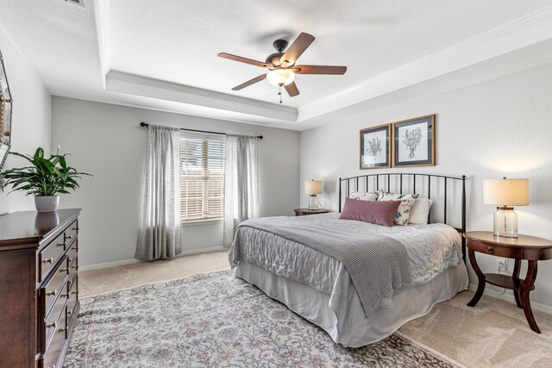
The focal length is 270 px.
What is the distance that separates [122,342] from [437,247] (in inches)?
112

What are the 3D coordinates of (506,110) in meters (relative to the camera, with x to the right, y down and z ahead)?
(2.42, -0.77, 2.87)

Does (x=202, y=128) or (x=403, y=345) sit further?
(x=202, y=128)

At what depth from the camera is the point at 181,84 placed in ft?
12.4

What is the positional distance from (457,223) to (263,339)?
263 cm

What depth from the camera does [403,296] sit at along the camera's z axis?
230cm

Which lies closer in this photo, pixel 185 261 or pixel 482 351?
pixel 482 351

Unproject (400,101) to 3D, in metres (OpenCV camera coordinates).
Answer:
(1.69, -1.12, 3.71)

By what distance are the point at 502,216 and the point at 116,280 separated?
428 centimetres

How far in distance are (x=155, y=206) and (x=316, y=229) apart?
268 cm

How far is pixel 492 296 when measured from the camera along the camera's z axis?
115 inches

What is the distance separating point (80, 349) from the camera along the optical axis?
1989mm

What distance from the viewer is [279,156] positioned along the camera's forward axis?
18.2 ft

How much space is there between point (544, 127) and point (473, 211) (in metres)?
1.04

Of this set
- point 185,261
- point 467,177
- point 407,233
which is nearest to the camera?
point 407,233

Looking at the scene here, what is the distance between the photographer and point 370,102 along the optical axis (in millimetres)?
3727

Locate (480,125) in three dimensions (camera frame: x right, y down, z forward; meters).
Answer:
(2.30, -0.66, 3.08)

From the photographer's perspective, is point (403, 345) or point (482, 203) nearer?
point (403, 345)

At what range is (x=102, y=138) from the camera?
3861mm

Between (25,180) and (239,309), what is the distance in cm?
201

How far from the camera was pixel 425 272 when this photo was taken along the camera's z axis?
7.97ft

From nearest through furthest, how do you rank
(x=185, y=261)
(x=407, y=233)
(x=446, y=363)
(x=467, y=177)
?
(x=446, y=363)
(x=407, y=233)
(x=467, y=177)
(x=185, y=261)

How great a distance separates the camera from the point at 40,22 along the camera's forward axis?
1.95 meters
